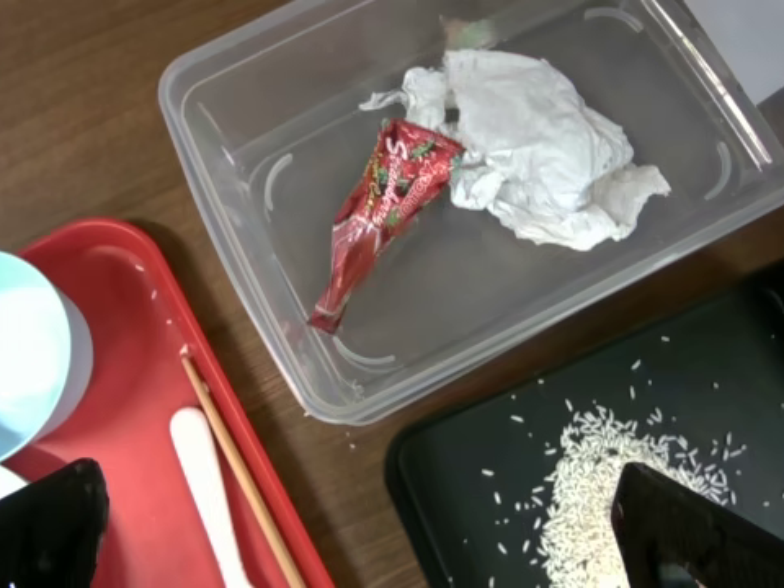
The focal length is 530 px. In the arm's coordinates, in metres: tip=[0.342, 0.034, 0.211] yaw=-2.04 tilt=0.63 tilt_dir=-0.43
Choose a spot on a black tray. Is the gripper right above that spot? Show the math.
Black tray: at (779, 343)
Where the gripper would land: (370, 426)
Gap right in the image ≈ 0.243 m
Gap up in the image ≈ 0.049 m
Image right, in the arm's axes = (cos(yaw), sin(yaw)) = (cos(-2.04), sin(-2.04)) = (-0.452, -0.892)
Image up, in the arm's axes = (-sin(yaw), cos(yaw)) = (0.892, -0.452)
Move = gap right · image right + gap up · image up = 0.243 · (-0.452, -0.892) + 0.049 · (0.892, -0.452) = (-0.066, -0.239) m
Goal = tip + move = (0.342, 0.034) + (-0.066, -0.239) = (0.276, -0.205) m
Length of the move = √((-0.066)² + (-0.239)²) = 0.248 m
Lined up (within 0.02 m)? 0.248 ≥ 0.02, so no
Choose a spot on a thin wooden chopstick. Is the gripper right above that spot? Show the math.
Thin wooden chopstick: at (227, 446)
Where the gripper would land: (370, 426)
Gap right in the image ≈ -0.082 m
Gap up in the image ≈ -0.011 m
Image right, in the arm's axes = (cos(yaw), sin(yaw)) = (cos(-2.04), sin(-2.04)) = (-0.452, -0.892)
Image up, in the arm's axes = (-sin(yaw), cos(yaw)) = (0.892, -0.452)
Move = gap right · image right + gap up · image up = -0.082 · (-0.452, -0.892) + (-0.011) · (0.892, -0.452) = (0.027, 0.078) m
Goal = tip + move = (0.342, 0.034) + (0.027, 0.078) = (0.369, 0.112) m
Length of the move = √(0.027² + 0.078²) = 0.083 m
Lined up (within 0.02 m)? 0.083 ≥ 0.02, so no
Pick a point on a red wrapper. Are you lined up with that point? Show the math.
Red wrapper: at (405, 178)
Where the gripper would land: (370, 426)
Gap right in the image ≈ 0.021 m
Gap up in the image ≈ 0.145 m
Image right, in the arm's axes = (cos(yaw), sin(yaw)) = (cos(-2.04), sin(-2.04)) = (-0.452, -0.892)
Image up, in the arm's axes = (-sin(yaw), cos(yaw)) = (0.892, -0.452)
Move = gap right · image right + gap up · image up = 0.021 · (-0.452, -0.892) + 0.145 · (0.892, -0.452) = (0.120, -0.084) m
Goal = tip + move = (0.342, 0.034) + (0.120, -0.084) = (0.462, -0.050) m
Length of the move = √(0.120² + (-0.084)²) = 0.146 m
Lined up (within 0.02 m)? 0.146 ≥ 0.02, so no
